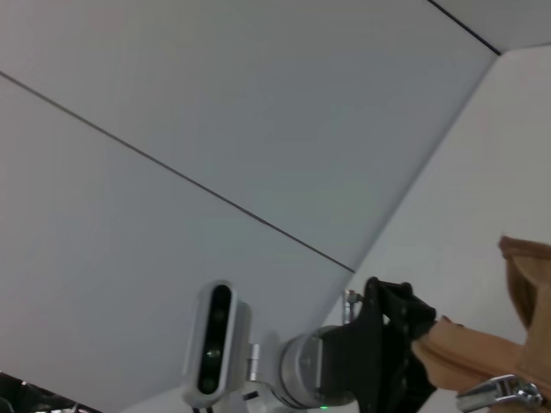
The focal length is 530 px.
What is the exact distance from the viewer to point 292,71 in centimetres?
75.9

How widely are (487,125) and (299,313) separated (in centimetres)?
39.9

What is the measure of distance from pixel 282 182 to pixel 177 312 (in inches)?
10.09

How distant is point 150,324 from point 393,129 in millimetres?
473

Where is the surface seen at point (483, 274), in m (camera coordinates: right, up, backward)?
(0.225, -0.073, -0.579)

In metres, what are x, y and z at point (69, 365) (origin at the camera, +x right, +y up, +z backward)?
(-0.311, -0.239, -0.816)

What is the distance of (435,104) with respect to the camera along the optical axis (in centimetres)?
79.9

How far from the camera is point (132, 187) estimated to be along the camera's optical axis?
76.3cm

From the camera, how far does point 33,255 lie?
30.08 inches

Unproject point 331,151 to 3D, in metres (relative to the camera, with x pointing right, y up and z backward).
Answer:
(0.084, 0.082, -0.795)

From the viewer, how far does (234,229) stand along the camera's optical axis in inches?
31.64

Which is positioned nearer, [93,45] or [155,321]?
[93,45]

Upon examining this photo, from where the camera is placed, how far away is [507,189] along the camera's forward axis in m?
0.610

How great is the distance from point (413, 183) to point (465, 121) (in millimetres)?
115

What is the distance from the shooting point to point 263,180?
79.0 cm

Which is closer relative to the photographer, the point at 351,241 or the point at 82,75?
the point at 82,75

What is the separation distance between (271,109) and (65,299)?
0.408m

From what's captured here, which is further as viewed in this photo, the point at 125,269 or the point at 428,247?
the point at 125,269

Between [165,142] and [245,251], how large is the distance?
0.203 m

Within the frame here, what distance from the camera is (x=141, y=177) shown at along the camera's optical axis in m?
0.761

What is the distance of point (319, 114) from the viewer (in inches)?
30.66
